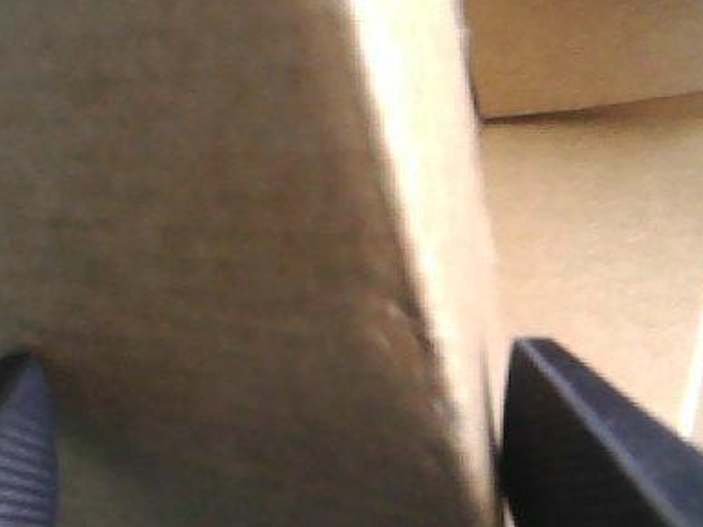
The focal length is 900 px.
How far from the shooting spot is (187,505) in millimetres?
125

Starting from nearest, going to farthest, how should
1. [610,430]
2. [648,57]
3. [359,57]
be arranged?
[359,57]
[610,430]
[648,57]

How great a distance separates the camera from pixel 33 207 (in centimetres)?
10.1

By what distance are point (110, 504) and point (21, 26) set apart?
7.5cm

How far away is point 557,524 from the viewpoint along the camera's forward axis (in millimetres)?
107

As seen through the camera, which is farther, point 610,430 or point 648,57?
point 648,57

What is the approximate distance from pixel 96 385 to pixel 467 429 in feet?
0.16

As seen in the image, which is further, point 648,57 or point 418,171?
point 648,57

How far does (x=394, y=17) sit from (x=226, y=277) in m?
0.03

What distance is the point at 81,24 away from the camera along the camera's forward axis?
0.271ft

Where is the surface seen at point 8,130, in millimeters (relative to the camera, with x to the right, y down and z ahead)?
(-37, -14, 95)

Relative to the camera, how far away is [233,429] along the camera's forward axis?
0.364 feet

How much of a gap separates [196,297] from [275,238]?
0.048 ft

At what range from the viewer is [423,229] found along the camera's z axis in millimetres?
86

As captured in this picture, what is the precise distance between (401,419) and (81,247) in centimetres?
4.0

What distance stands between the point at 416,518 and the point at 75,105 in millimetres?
60

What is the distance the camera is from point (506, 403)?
0.12 metres

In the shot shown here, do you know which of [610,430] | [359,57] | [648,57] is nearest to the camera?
[359,57]

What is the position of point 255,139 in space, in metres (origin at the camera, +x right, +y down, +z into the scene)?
(-0.009, -0.012, 0.084)

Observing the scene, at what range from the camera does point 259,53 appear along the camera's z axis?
0.256ft

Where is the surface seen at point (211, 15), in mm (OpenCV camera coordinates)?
(-12, -22, 77)

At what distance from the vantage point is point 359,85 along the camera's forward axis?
76mm
